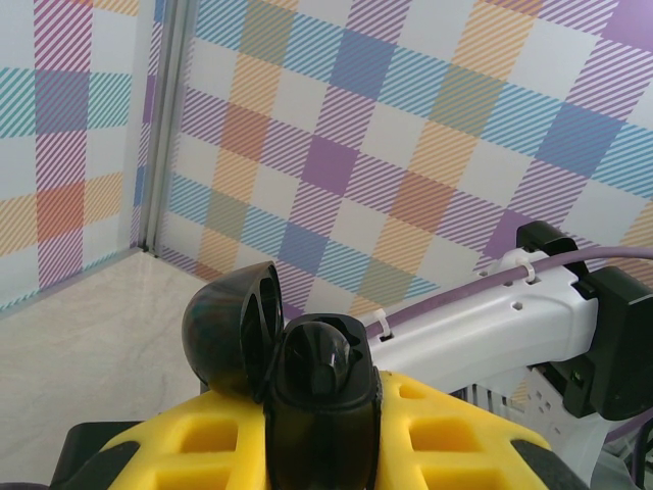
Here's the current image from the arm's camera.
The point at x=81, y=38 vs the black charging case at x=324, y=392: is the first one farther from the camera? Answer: yes
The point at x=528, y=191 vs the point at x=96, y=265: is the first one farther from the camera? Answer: no
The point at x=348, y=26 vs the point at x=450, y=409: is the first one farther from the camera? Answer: yes
